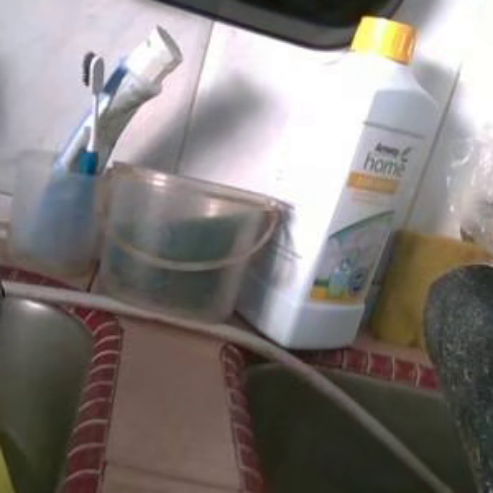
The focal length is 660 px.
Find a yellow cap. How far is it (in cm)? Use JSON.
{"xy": [382, 36], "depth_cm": 43.3}
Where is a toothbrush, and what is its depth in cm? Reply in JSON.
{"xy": [94, 69], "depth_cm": 41.8}
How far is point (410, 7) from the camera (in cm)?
49.9
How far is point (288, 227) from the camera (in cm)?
46.0
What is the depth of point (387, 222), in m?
0.46
